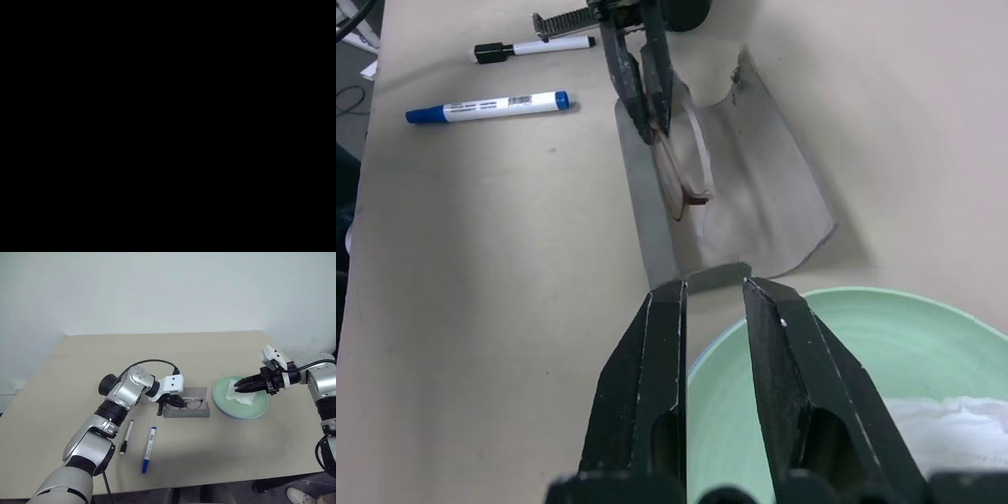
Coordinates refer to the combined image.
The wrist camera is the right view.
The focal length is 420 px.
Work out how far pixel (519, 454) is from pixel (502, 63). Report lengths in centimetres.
roughly 26.0 centimetres
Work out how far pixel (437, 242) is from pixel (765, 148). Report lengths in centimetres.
roughly 19.8 centimetres
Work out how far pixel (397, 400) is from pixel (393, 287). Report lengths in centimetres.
roughly 6.3 centimetres
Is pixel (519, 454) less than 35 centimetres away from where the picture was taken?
yes
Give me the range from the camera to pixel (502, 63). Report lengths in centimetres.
roughly 29.4 centimetres
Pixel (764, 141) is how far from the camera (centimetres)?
roughly 24.6 centimetres
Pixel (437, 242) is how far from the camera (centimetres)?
roughly 23.2 centimetres
